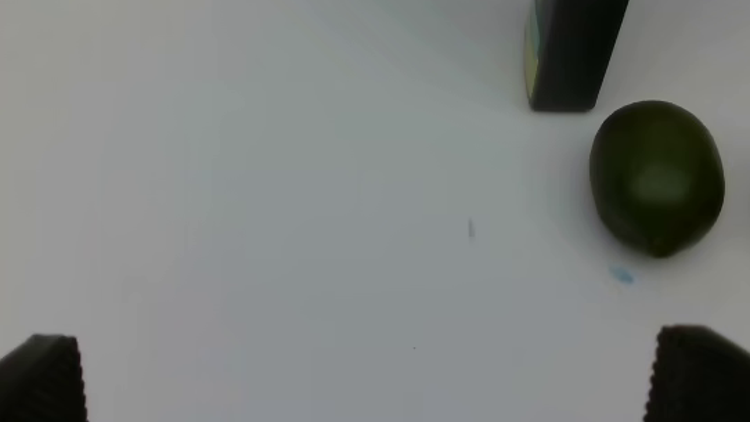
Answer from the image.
### Tell me if the bottle at (580, 24) is further right than the fingers. (yes/no)
Yes

### Along the approach vector, what's the offset from the TCP to the bottle at (580, 24)?
Looks like 11 inches.

